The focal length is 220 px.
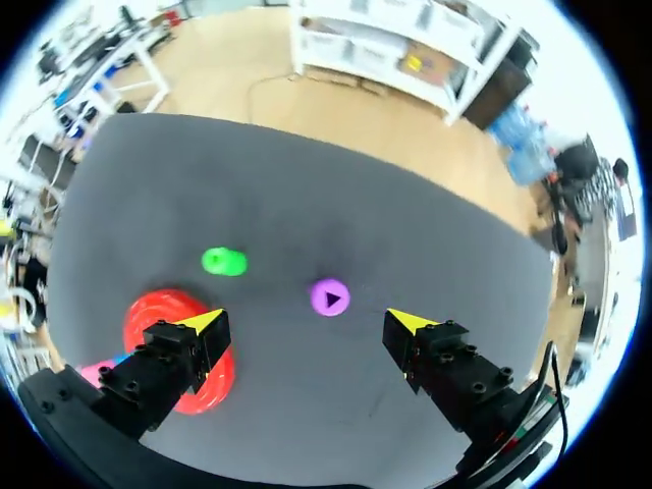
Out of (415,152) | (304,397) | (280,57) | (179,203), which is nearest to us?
(304,397)

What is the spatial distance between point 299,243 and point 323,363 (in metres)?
0.14

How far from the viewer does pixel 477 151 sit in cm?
102.8

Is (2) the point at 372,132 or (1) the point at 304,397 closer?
(1) the point at 304,397

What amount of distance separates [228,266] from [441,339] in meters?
0.18

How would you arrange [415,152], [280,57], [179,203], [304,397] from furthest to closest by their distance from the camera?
[280,57]
[415,152]
[179,203]
[304,397]

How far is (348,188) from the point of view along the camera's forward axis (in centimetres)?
25.0

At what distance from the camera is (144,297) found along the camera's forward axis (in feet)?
0.68

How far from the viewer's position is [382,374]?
0.21 meters

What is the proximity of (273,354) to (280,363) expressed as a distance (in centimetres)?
1.4

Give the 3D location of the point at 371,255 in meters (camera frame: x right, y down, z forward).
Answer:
(0.064, 0.019, 0.234)

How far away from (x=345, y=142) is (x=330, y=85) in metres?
0.48

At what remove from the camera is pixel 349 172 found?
25.4 cm

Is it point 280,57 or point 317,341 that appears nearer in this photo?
point 317,341

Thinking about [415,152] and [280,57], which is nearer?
[415,152]

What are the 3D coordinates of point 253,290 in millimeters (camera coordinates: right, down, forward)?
(-67, 59, 228)

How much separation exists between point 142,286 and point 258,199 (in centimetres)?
21.2

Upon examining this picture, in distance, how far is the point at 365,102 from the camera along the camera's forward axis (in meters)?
1.09

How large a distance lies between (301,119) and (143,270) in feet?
3.68

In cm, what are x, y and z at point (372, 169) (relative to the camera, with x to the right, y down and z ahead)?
(7.4, -8.6, 25.5)

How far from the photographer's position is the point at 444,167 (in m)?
1.01

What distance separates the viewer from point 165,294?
8.32 inches

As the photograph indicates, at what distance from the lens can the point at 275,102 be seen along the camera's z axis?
111.2 cm
